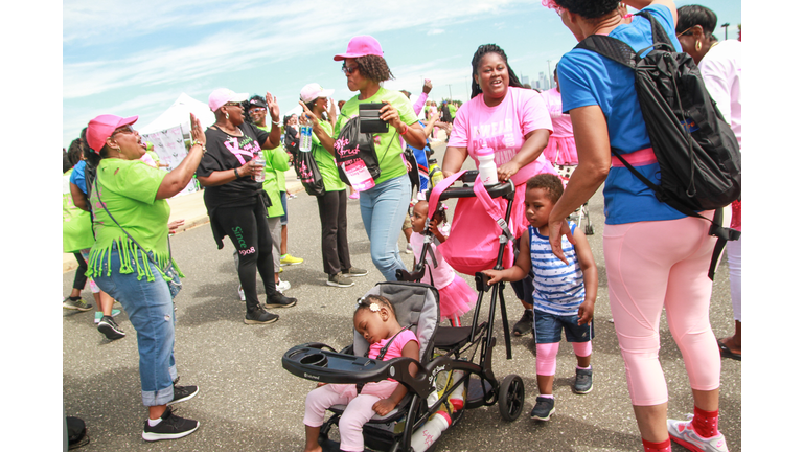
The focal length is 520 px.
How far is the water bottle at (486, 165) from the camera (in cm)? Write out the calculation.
Endpoints: (483, 146), (489, 185)
Real size ≈ 22.1 cm
Apparent size = √((489 - 483)² + (185 - 146)²) = 39 px
Depth = focal length × real size / apparent size = 520 × 22.1 / 39 = 294.7 cm
